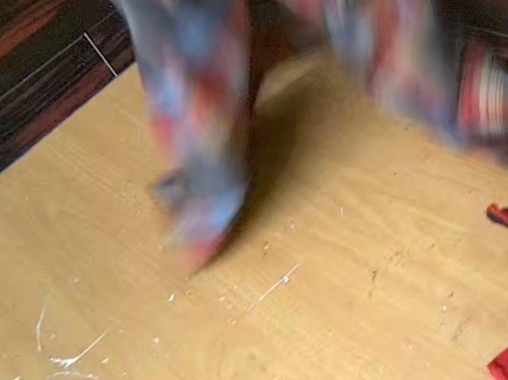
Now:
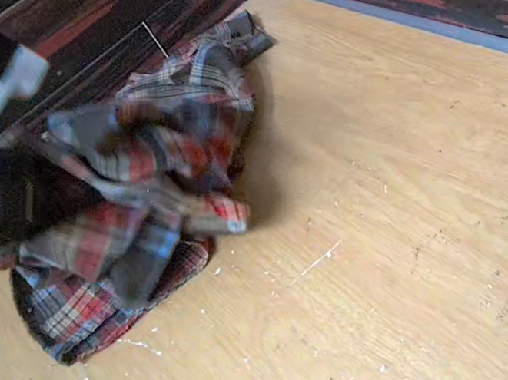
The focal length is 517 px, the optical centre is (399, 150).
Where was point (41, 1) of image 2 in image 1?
out of view
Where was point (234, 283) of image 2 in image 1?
[188, 310]
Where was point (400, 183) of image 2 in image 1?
[357, 206]
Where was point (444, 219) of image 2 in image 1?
[400, 242]
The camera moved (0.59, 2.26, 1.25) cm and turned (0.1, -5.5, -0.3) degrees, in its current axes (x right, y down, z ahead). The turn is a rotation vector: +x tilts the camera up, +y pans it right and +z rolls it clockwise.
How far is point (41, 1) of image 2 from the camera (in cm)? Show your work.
In image 1: out of view, so can't triangulate
Depth ≈ 68.5 cm
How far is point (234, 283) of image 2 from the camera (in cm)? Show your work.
In image 1: (188, 310)
Lens distortion: small, but non-square pixels can throw off triangulation
Depth ≈ 47.9 cm
